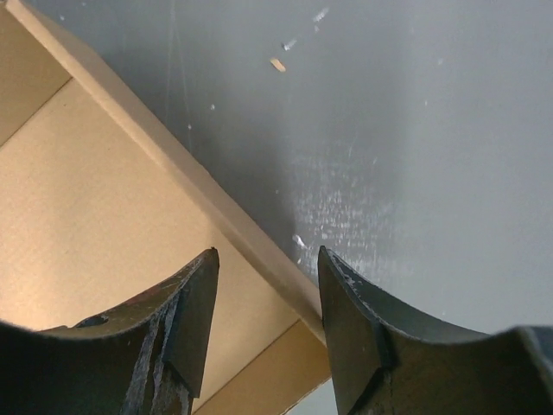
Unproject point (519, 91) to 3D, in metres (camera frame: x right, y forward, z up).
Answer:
(0.136, 0.187, 0.067)

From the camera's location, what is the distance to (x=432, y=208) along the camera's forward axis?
193 millimetres

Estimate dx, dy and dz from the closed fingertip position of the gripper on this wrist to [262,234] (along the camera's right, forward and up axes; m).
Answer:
(-0.004, 0.024, 0.008)

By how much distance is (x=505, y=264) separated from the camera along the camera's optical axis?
0.652 ft

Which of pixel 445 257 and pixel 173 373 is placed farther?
pixel 445 257

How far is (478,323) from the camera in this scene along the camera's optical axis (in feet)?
0.664

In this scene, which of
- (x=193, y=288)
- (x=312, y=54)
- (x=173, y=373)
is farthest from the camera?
(x=312, y=54)

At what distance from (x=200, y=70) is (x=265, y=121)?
4.3 cm

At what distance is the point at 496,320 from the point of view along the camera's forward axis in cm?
20.3

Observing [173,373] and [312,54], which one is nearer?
[173,373]

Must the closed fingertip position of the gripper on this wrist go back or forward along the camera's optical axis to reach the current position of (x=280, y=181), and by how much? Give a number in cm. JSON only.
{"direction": "forward", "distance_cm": 3.7}

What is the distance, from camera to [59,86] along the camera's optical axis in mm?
168

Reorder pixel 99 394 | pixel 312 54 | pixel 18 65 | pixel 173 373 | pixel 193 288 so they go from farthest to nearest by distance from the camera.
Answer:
pixel 312 54 > pixel 18 65 > pixel 193 288 > pixel 173 373 > pixel 99 394

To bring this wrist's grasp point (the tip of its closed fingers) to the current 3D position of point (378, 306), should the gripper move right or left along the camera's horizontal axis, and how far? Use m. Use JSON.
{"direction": "right", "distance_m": 0.030}

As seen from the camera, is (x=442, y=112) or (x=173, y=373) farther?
(x=442, y=112)

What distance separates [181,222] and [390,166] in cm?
12.0

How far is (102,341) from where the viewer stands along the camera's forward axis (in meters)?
0.048

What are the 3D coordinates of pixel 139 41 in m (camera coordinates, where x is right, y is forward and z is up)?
(-0.071, 0.174, 0.088)

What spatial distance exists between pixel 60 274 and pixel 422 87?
0.734 ft

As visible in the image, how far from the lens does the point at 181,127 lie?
180 mm

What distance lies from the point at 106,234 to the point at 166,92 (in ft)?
0.272

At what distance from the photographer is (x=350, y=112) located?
184mm

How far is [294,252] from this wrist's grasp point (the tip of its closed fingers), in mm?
45

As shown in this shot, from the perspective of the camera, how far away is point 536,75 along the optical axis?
7.36 inches

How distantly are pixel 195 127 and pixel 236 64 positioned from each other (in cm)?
4.0

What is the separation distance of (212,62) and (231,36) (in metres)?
0.017

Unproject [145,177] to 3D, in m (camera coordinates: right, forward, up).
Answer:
(-0.070, 0.180, 0.017)
